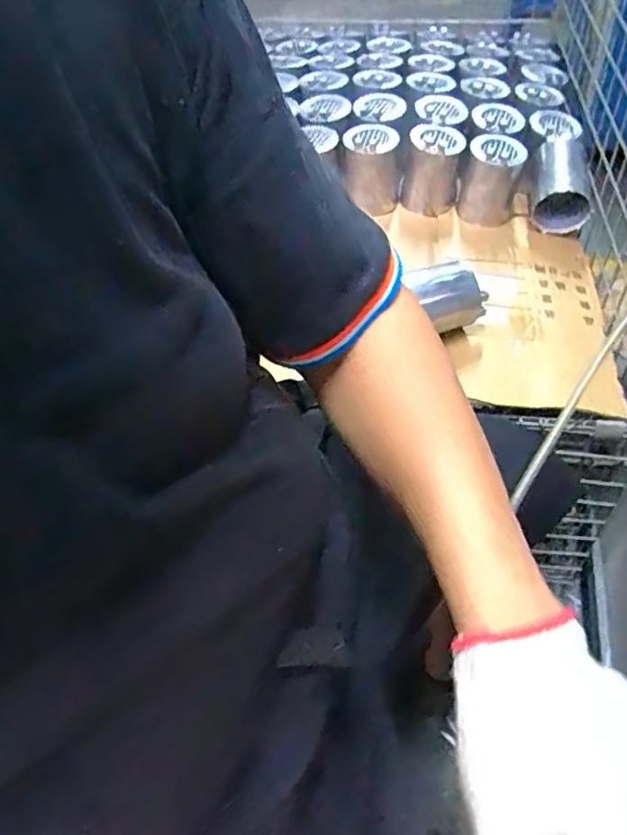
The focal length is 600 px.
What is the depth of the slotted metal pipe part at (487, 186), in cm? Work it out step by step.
Edge pixels: (503, 135), (481, 226)
True size ≈ 15.3 cm
Size in the image = sqrt((503 - 481)^2 + (226 - 135)^2) = 94 px
Depth = focal length * true size / size in the image = 600 * 15.3 / 94 = 97.7 cm
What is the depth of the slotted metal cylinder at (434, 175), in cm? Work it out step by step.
Edge pixels: (440, 125), (424, 215)
True size ≈ 15.1 cm
Size in the image = sqrt((440 - 424)^2 + (215 - 125)^2) = 91 px
Depth = focal length * true size / size in the image = 600 * 15.1 / 91 = 99.6 cm
